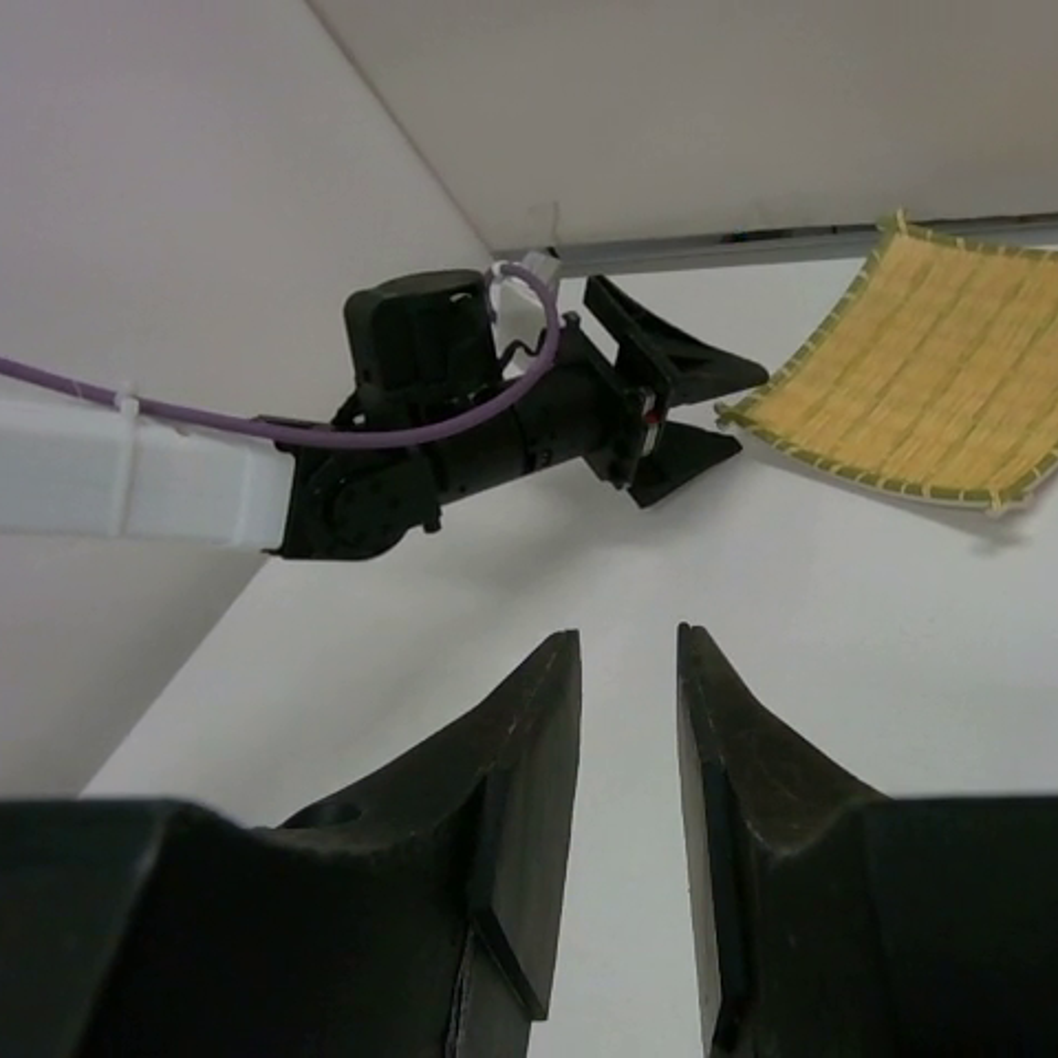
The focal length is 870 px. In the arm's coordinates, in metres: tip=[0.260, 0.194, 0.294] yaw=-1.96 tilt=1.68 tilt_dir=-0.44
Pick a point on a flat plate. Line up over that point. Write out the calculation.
Flat plate: at (964, 364)
Spot straight below the gripper: below the image
Error right in the image ≈ 0.100 m
Error up in the image ≈ 0.366 m
Image right, in the arm's axes = (cos(yaw), sin(yaw)) = (cos(-1.96), sin(-1.96)) = (-0.379, -0.925)
Image up, in the arm's axes = (-sin(yaw), cos(yaw)) = (0.925, -0.379)
Move = error right × image right + error up × image up = 0.100 × (-0.379, -0.925) + 0.366 × (0.925, -0.379) = (0.301, -0.231) m
New position = tip + move = (0.260, 0.194) + (0.301, -0.231) = (0.561, -0.037) m
Length of the move = √(0.301² + (-0.231)²) = 0.379 m
Lined up before moving (within 0.02 m)? 0.379 ≥ 0.02, so no
